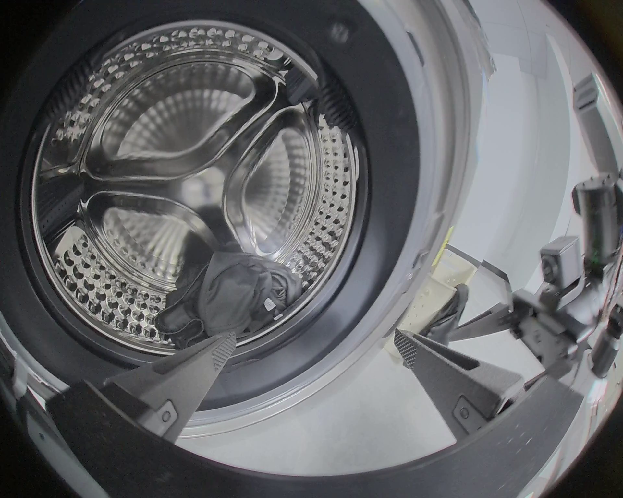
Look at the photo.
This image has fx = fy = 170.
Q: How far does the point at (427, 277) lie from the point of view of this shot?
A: 20.7cm
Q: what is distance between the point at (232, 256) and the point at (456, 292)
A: 51.4cm
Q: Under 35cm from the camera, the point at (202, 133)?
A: yes
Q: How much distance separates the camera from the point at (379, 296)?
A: 15.5cm
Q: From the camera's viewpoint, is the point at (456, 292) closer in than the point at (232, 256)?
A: no
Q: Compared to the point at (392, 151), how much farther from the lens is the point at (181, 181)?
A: 14.4cm
